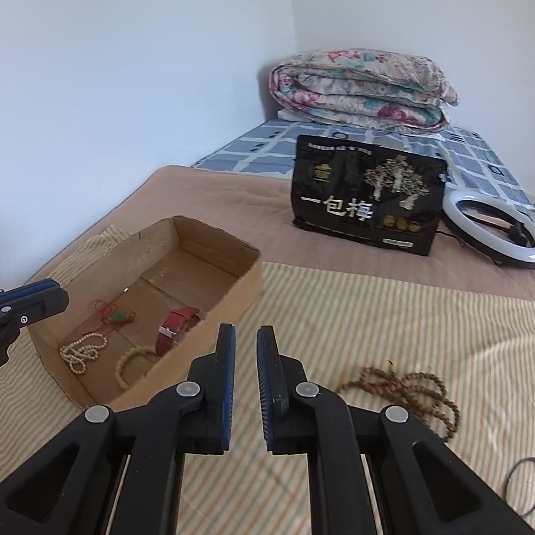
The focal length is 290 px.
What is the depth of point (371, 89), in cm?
89.6
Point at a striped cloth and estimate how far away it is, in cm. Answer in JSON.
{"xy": [451, 337], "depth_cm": 27.0}
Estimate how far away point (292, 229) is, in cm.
47.7
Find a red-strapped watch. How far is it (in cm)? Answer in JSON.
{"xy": [175, 318], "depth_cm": 27.6}
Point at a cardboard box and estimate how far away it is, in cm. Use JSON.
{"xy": [178, 262], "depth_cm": 42.3}
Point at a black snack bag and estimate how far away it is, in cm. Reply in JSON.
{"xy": [376, 196], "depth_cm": 39.4}
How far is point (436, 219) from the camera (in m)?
0.351
